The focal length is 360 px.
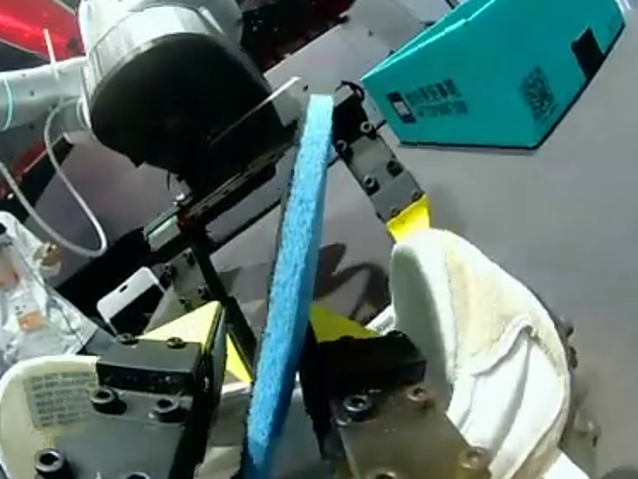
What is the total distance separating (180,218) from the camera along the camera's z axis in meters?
0.183

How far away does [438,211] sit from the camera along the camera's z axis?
14.32 inches

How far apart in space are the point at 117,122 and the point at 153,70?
0.091 feet

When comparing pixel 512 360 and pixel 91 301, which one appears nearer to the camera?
pixel 512 360

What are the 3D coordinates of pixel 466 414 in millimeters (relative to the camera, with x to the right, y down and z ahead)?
(39, 46, 80)

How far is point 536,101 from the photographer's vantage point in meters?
0.295

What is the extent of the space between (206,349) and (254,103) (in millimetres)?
117

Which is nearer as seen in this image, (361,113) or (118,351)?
(118,351)

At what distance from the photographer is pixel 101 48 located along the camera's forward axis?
0.108 m

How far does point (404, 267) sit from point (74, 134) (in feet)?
2.167

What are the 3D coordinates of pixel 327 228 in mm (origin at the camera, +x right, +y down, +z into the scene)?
(13, -16, 542)

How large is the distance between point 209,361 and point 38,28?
6.730 meters

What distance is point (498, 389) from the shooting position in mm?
78

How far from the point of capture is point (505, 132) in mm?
340

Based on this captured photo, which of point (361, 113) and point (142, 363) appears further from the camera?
point (361, 113)

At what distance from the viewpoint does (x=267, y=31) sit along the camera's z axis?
7.700ft

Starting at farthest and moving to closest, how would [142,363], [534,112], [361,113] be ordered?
[534,112], [361,113], [142,363]

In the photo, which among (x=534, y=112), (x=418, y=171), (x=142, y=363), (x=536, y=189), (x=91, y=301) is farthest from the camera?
(x=91, y=301)

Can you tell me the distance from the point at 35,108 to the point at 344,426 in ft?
2.127

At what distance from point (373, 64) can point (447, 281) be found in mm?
2742

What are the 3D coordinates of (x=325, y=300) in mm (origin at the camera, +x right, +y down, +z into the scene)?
(8, 62, 365)

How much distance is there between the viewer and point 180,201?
0.598 ft

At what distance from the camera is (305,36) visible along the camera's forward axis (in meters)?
2.429
